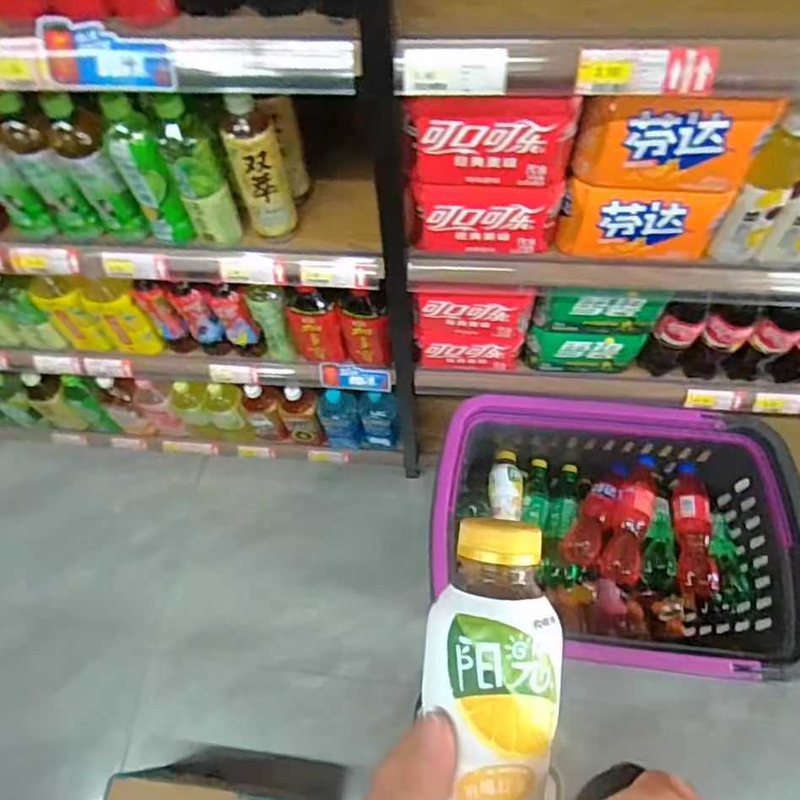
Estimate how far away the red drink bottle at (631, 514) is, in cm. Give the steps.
Edge pixels: (644, 455), (618, 586)
Actual size ≈ 24.5 cm
Size in pixels = √((644 − 618)² + (586 − 455)²) = 134 px
Focal length ≈ 590 px
Depth = focal length × actual size / size in pixels = 590 × 24.5 / 134 = 107.9 cm
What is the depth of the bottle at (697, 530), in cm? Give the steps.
Edge pixels: (685, 462), (699, 599)
Actual size ≈ 25.1 cm
Size in pixels = √((699 − 685)² + (599 − 462)²) = 138 px
Depth = focal length × actual size / size in pixels = 590 × 25.1 / 138 = 107.3 cm
